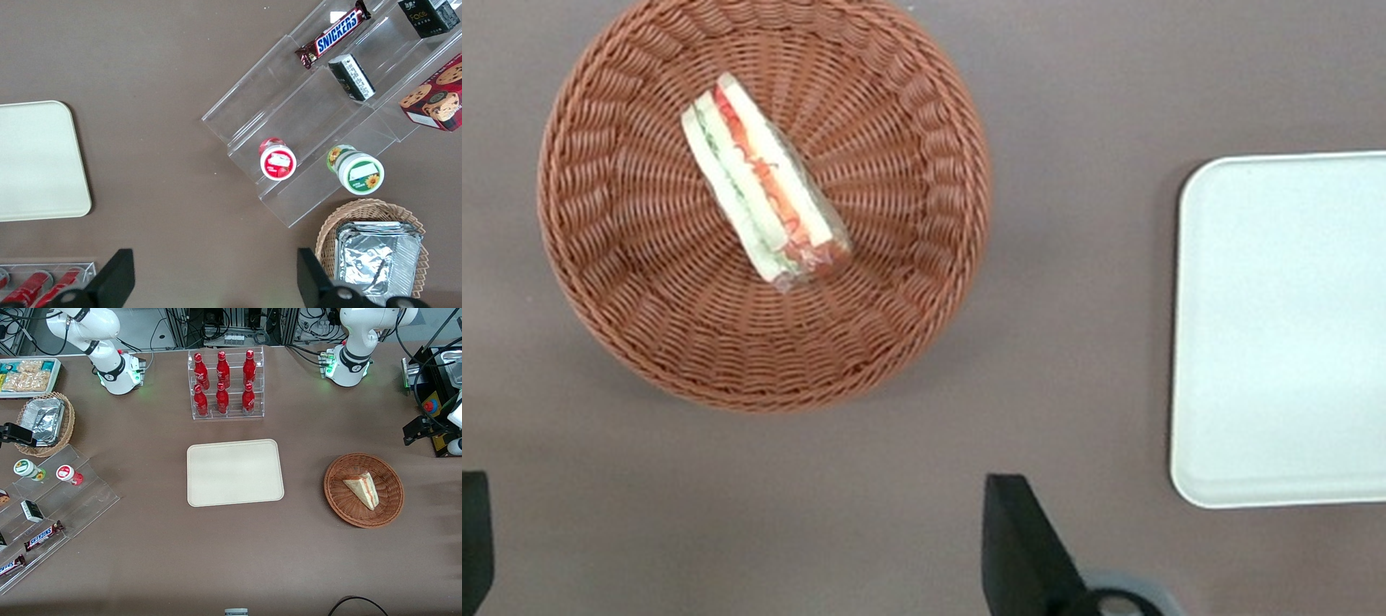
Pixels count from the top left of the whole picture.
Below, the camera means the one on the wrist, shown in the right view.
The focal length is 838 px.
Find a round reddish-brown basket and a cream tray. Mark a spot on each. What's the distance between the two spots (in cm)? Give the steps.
Round reddish-brown basket: pixel (617, 258), depth ~ 58.4 cm
Cream tray: pixel (1340, 324), depth ~ 60.7 cm
Offset in the image plane ~ 52.4 cm
Depth offset = 60.7 - 58.4 = 2.3 cm
Straight-line distance = sqrt(offset in the image plane**2 + depth offset**2) = sqrt(52.4**2 + 2.3**2) = 52.5 cm
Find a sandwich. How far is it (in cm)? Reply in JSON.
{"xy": [762, 181], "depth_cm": 49.3}
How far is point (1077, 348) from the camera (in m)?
0.613
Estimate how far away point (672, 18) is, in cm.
52.8
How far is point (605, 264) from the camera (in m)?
0.575
